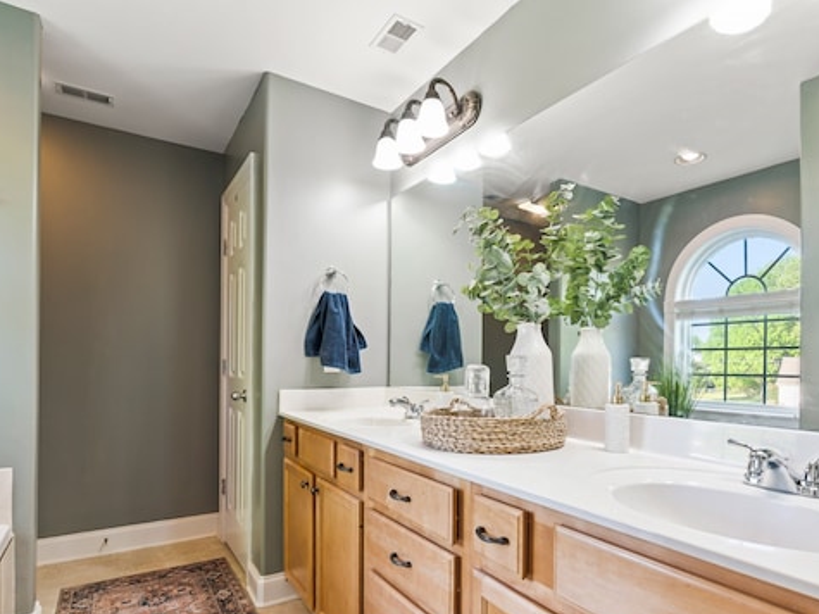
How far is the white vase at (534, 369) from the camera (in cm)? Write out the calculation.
Edge pixels: (520, 324), (551, 404)
Physical size ≈ 27.8 cm
Size in the image = sqrt((551 - 520)^2 + (404 - 324)^2) = 86 px
Focal length ≈ 500 px
Depth = focal length * physical size / size in the image = 500 * 27.8 / 86 = 161.6 cm
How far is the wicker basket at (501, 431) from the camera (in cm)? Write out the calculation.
Edge pixels: (420, 431), (566, 428)
Physical size ≈ 38.6 cm
Size in the image = sqrt((566 - 420)^2 + (431 - 428)^2) = 146 px
Depth = focal length * physical size / size in the image = 500 * 38.6 / 146 = 132.2 cm
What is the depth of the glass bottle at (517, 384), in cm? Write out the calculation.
Edge pixels: (516, 354), (516, 418)
Physical size ≈ 18.9 cm
Size in the image = 418 - 354 = 64 px
Depth = focal length * physical size / size in the image = 500 * 18.9 / 64 = 147.7 cm
